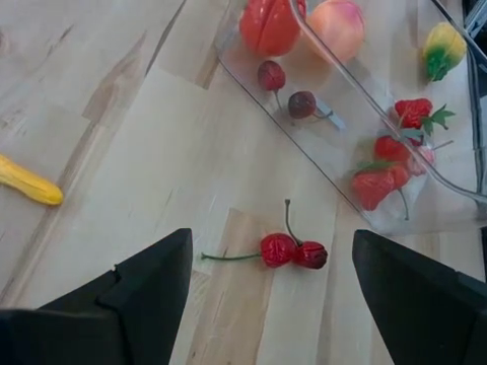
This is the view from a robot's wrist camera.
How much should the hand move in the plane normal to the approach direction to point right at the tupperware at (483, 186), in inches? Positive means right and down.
(+10.4, +2.8)

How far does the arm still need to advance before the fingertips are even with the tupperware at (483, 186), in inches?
10.1

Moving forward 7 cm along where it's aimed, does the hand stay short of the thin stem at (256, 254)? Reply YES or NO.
YES

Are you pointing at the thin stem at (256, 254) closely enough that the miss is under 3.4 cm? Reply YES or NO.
NO

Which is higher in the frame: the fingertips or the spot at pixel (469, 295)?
the fingertips

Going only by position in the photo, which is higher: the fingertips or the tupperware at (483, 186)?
the tupperware at (483, 186)

